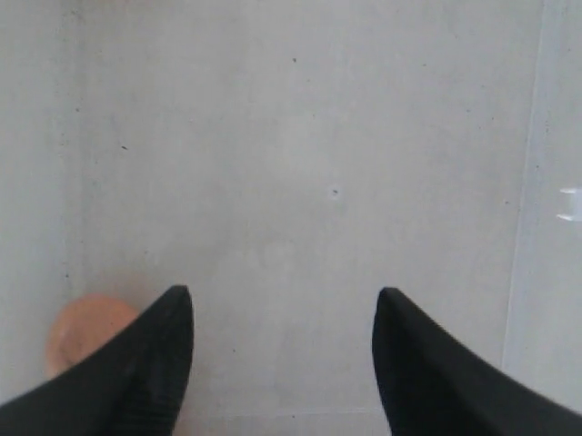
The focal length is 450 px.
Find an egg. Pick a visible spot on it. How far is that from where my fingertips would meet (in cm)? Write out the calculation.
Where the fingertips would meet: pixel (287, 318), depth: about 12.0 cm
Egg: pixel (87, 322), depth: about 18.2 cm
Ahead = object depth - fingertip depth = 18.2 - 12.0 = 6.2 cm
Right of the fingertips: about -8.1 cm
Down from the fingertips: about 1.8 cm
Total distance = sqrt(ahead^2 + right^2 + down^2) = sqrt(6.2^2 + (-8.1)^2 + 1.8^2) = 10.4 cm
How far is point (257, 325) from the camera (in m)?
0.223
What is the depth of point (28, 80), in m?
0.195
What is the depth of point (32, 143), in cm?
19.9
